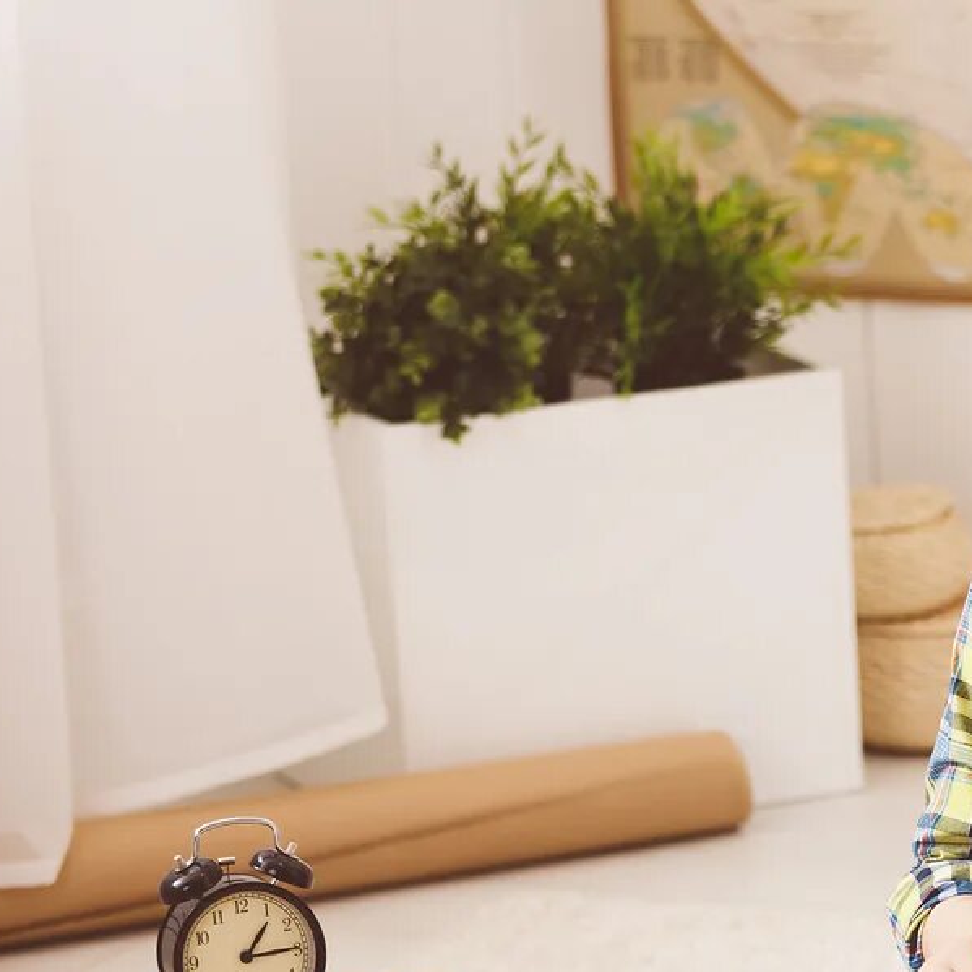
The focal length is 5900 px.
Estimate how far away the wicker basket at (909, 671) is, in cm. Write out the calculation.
Edge pixels: (909, 618), (909, 754)
Actual span ≈ 9.9 cm
Span in pixels = 754 - 618 = 136 px
Distance = focal length * actual span / span in pixels = 5900 * 9.9 / 136 = 429.5 cm
